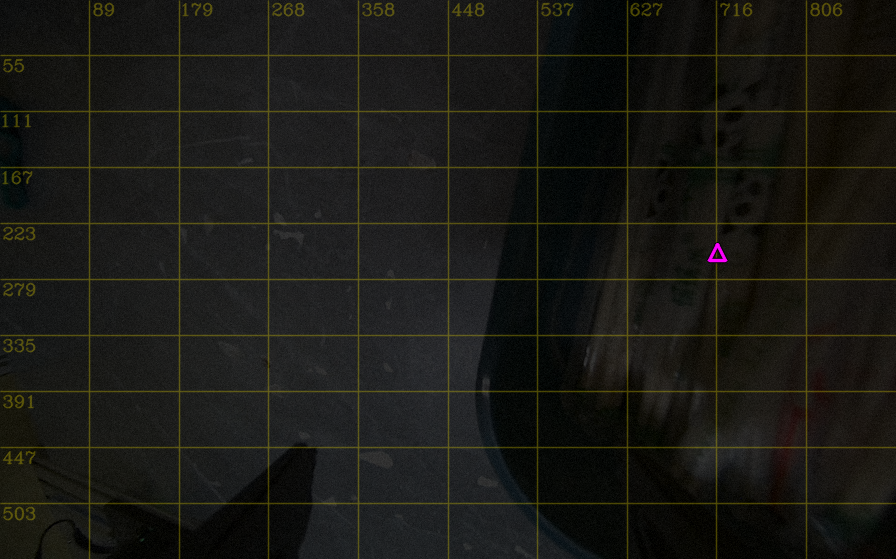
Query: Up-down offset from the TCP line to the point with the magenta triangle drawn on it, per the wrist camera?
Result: Up by 5.3 cm.
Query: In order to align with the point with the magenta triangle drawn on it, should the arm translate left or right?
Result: Right.
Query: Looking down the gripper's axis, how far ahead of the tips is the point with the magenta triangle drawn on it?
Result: 2.6 cm.
